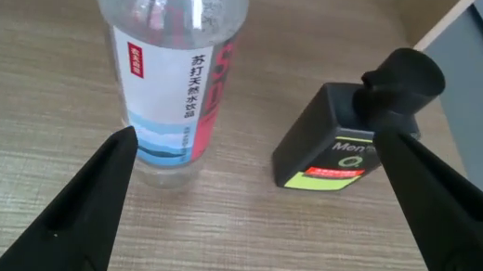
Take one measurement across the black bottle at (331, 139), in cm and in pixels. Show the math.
Real size ≈ 13.1 cm
Edges: (275, 181), (435, 63)
Apparent size = √((435 - 275)² + (181 - 63)²) = 199 px
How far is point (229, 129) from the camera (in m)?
0.254
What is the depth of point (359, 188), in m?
0.259
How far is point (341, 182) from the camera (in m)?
0.234
